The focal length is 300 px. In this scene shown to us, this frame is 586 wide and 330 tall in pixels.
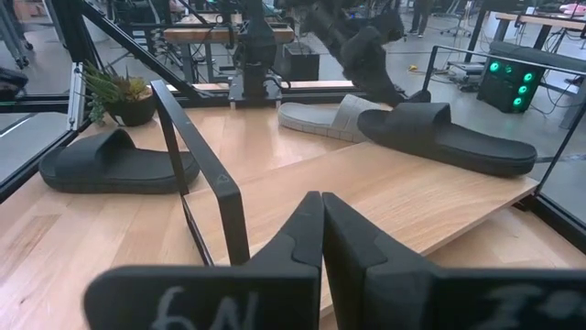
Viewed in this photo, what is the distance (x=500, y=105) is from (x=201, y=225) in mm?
3642

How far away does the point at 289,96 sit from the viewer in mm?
721

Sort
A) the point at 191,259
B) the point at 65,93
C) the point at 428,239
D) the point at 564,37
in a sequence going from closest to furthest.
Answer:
the point at 428,239, the point at 191,259, the point at 65,93, the point at 564,37

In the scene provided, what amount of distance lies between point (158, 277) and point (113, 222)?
0.394 m

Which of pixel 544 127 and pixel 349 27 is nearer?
pixel 349 27

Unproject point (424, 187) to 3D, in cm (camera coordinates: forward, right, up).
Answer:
(35.9, 16.0, -2.8)

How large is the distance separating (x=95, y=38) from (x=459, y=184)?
0.739m

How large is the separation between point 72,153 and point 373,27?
460 millimetres

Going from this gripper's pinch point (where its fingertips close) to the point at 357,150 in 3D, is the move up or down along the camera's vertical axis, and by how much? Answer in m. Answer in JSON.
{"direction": "up", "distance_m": 0.038}

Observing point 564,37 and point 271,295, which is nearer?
point 271,295

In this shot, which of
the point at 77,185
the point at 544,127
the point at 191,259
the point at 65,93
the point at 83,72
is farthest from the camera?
the point at 544,127

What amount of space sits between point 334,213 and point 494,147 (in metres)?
0.395

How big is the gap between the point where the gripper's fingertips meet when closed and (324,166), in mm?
293

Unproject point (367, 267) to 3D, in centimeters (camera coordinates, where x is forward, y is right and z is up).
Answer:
(6.1, 1.6, -2.1)

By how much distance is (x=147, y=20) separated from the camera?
181.9 centimetres

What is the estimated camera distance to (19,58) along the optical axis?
3659 mm

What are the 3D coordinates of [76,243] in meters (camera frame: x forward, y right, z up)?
(0.337, -0.244, -0.090)

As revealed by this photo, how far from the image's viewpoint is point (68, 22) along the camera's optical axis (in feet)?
1.899

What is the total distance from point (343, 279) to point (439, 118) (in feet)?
1.293

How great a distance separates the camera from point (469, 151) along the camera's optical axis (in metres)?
0.379

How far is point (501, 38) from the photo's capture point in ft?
10.953

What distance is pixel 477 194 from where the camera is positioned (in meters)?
0.347

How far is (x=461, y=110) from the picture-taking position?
3.079 m

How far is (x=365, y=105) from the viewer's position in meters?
0.558

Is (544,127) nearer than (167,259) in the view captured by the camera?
No

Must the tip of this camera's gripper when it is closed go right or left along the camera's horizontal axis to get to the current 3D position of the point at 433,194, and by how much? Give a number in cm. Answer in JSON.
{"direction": "right", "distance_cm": 15.5}

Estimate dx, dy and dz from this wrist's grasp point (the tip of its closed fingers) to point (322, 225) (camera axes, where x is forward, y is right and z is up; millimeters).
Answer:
(-26, -2, 1)
